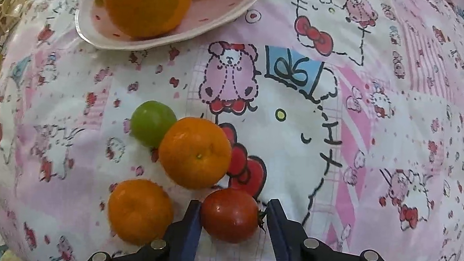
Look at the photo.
Tell me the width of the red tomato seen at <229, 215> in the real world.
[A] 1.3 inches
[B] 2.3 inches
Answer:
[A] 1.3 inches
what is distance between the red tomato seen at <229, 215> and the green fruit seen at <150, 127>
[A] 4.3 inches
[B] 6.4 inches
[C] 2.9 inches
Answer:
[C] 2.9 inches
